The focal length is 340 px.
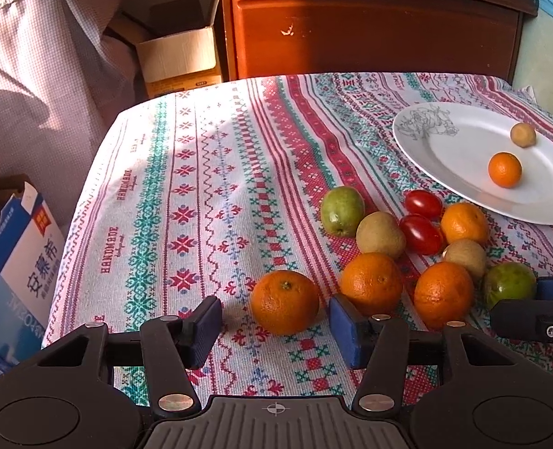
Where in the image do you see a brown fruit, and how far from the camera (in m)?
(523, 134), 0.269 m

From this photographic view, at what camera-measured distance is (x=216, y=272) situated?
0.188 m

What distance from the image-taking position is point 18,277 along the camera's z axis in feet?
1.123

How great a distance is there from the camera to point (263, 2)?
0.338 meters

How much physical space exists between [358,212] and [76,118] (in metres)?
0.433

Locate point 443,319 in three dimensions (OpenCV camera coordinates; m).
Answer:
(0.079, 0.045, 0.144)

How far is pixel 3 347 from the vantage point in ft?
0.965

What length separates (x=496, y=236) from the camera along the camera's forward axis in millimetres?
200

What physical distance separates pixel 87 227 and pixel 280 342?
0.160 m

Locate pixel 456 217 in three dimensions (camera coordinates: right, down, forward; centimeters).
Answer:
(10.8, -0.4, 18.5)

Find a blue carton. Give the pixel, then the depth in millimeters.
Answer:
[10, 271], 328 millimeters

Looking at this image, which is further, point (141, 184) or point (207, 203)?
point (141, 184)

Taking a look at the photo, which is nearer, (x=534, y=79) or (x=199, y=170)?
(x=199, y=170)

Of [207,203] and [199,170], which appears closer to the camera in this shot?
[207,203]

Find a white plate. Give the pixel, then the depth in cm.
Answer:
(451, 160), 26.4 cm

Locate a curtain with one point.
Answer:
[2, 19]

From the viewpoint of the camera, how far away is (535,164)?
0.260 meters

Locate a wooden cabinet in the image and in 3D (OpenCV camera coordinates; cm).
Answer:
(368, 24), at (11.5, -25.1, 36.5)

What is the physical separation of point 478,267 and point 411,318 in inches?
1.80

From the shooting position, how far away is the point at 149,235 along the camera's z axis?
21.1 centimetres

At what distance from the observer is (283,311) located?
148 millimetres

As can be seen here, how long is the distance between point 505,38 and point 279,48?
0.357 meters
